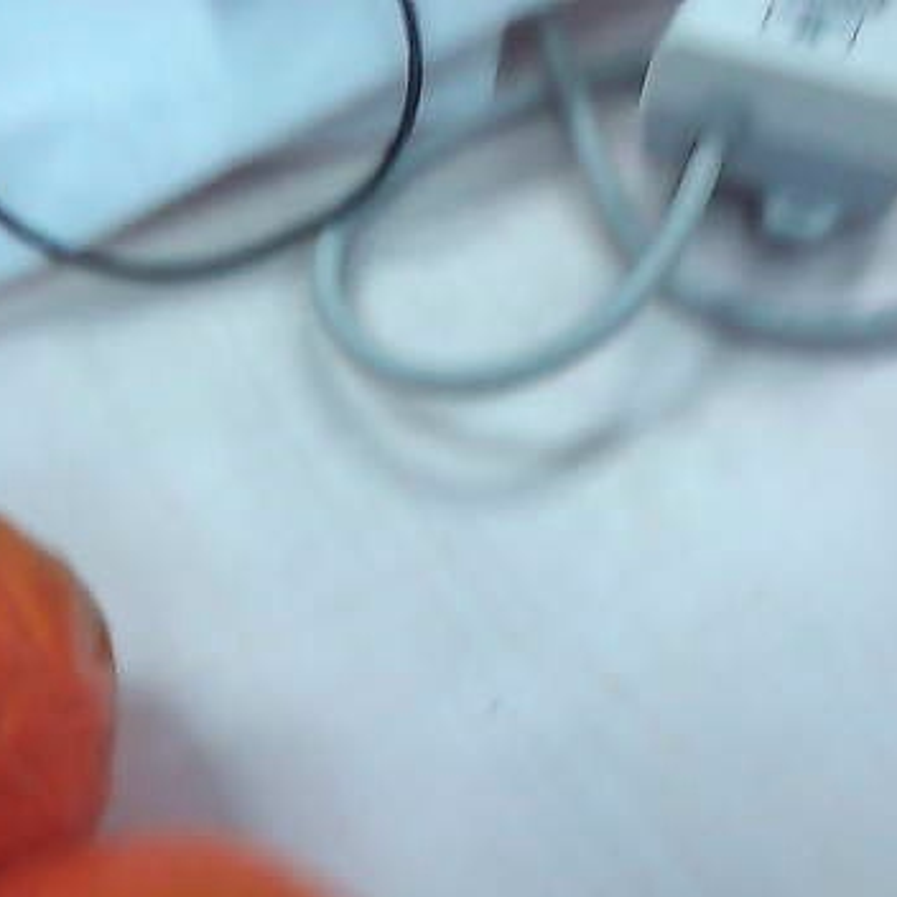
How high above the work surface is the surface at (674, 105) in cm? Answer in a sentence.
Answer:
The surface at (674, 105) is 2.7 cm above the work surface.
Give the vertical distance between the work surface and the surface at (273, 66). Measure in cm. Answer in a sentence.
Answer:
Relative to the work surface, the height of the surface at (273, 66) is 3.0 cm.
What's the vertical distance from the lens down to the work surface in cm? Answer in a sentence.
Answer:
The camera is 20.2 cm above the work surface.
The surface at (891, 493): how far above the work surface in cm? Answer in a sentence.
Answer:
Measured up from the work surface, the surface at (891, 493) is at 0.0 cm.
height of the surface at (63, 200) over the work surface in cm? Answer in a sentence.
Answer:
The surface at (63, 200) is 1.8 cm above the work surface.
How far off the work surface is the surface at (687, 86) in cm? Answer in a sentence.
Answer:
The surface at (687, 86) is 3.2 cm above the work surface.
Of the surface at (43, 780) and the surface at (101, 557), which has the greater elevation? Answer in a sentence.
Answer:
The one that's higher is the surface at (43, 780).
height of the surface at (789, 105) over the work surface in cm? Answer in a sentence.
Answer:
Measured up from the work surface, the surface at (789, 105) is at 3.3 cm.
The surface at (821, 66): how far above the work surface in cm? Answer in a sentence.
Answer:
Relative to the work surface, the height of the surface at (821, 66) is 4.2 cm.
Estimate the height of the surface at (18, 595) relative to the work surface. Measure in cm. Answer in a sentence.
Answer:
Relative to the work surface, the height of the surface at (18, 595) is 6.0 cm.
